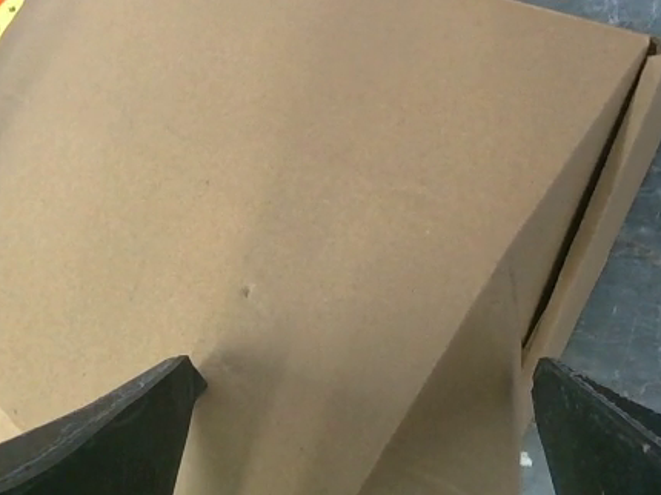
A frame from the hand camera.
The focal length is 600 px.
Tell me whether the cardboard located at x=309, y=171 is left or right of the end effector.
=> left
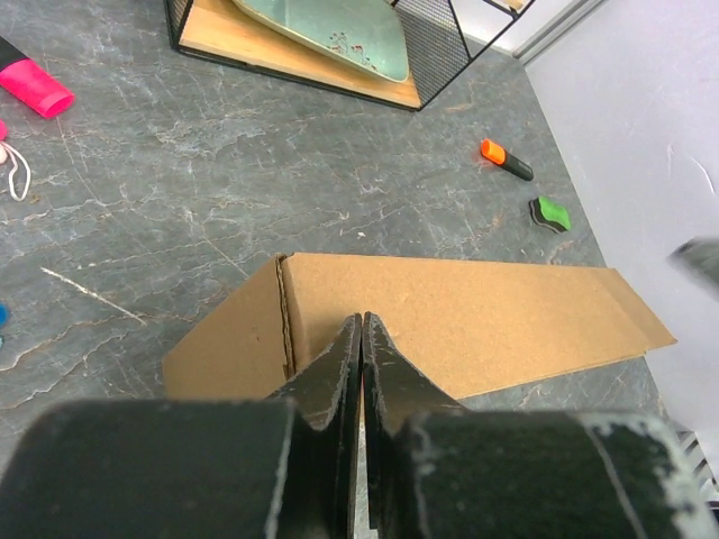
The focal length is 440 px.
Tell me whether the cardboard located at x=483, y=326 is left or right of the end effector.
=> right
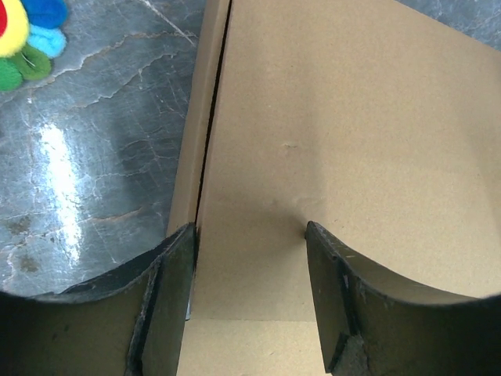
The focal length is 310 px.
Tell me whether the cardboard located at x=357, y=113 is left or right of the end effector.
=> right
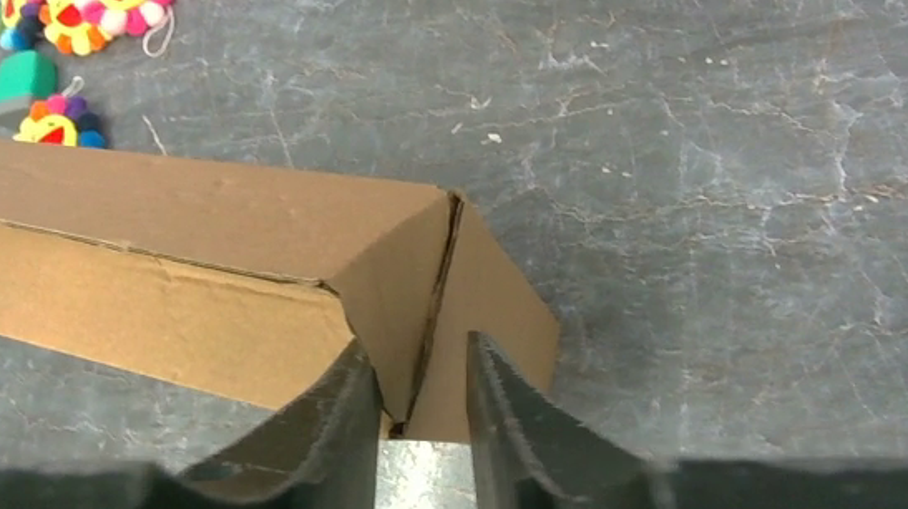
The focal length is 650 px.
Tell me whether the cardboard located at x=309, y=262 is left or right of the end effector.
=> left
